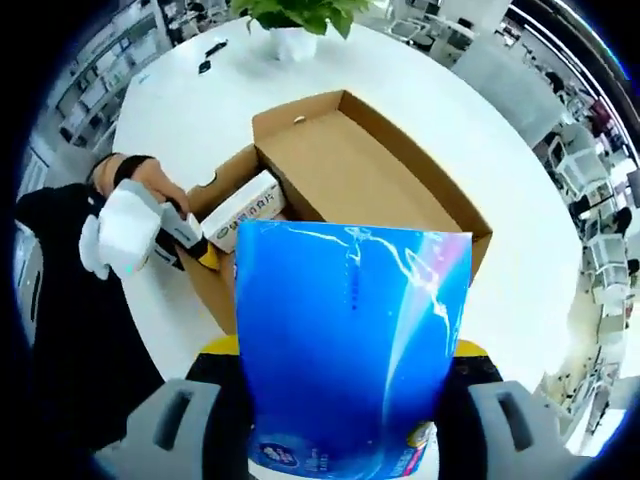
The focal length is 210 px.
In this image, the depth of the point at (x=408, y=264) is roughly 6.5 centimeters.
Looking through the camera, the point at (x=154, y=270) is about 26.8 centimeters away.
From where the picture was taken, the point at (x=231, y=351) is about 7.8 centimeters away.
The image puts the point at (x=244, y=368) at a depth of 6.4 centimeters.
